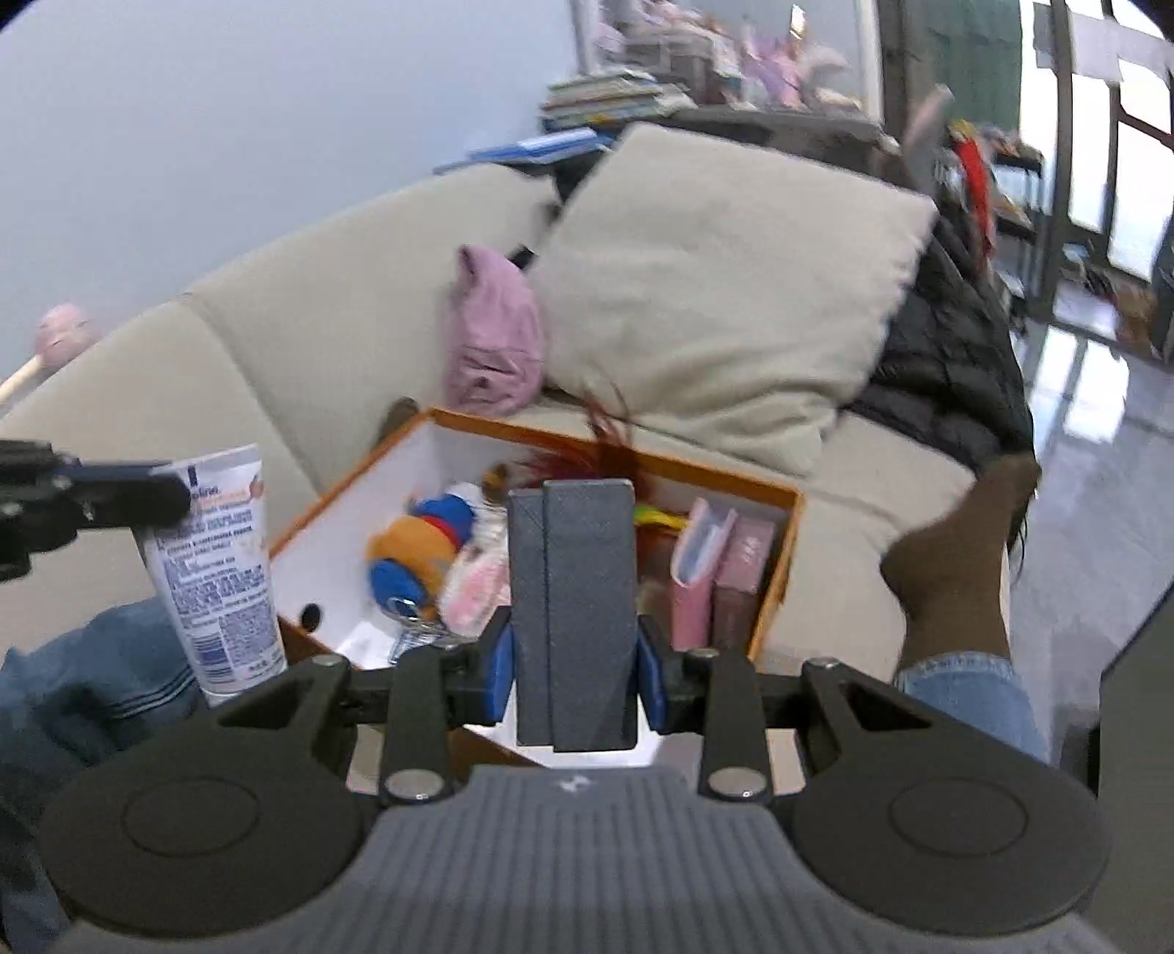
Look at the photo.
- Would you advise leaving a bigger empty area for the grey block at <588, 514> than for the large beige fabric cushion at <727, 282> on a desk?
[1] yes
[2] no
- 2
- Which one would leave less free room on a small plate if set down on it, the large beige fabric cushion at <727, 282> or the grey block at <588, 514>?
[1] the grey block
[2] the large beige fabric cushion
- 2
